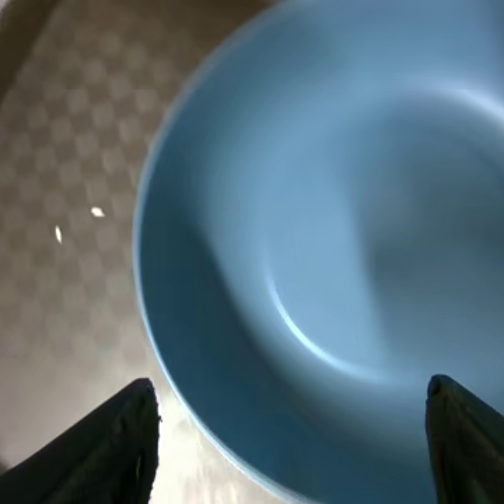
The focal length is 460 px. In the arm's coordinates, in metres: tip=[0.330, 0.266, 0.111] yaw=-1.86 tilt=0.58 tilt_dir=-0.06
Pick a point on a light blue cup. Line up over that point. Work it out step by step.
Light blue cup: at (430, 209)
Spot straight below the gripper: (320, 359)
Error right in the picture ~ 0.051 m
Error up in the picture ~ 0.067 m
Picture right, in the arm's axes = (cos(yaw), sin(yaw)) = (cos(-1.86), sin(-1.86)) = (-0.285, -0.958)
Picture up, in the arm's axes = (-sin(yaw), cos(yaw)) = (0.958, -0.285)
Move = error right * picture right + error up * picture up = 0.051 * (-0.285, -0.958) + 0.067 * (0.958, -0.285) = (0.050, -0.068) m
Goal = tip + move = (0.330, 0.266) + (0.050, -0.068) = (0.380, 0.198) m
Length of the move = sqrt(0.050**2 + (-0.068)**2) = 0.084 m
Lined up before the move (within 0.02 m)? 0.084 >= 0.02, so no
